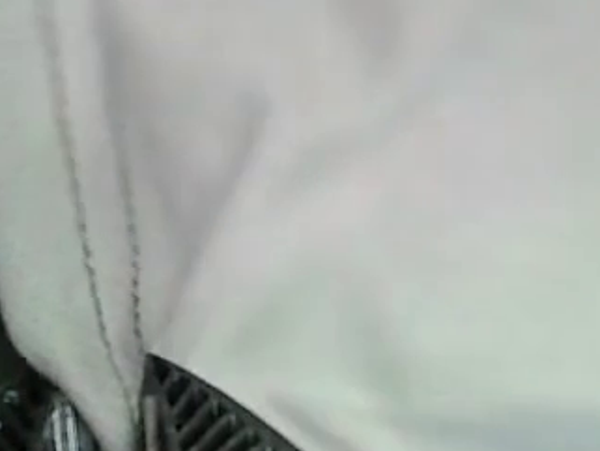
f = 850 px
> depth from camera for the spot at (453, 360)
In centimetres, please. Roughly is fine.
16
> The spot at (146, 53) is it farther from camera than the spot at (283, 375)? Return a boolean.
false
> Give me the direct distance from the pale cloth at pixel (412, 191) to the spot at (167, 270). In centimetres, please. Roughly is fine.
4
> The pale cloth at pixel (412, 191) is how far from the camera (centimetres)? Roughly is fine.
15
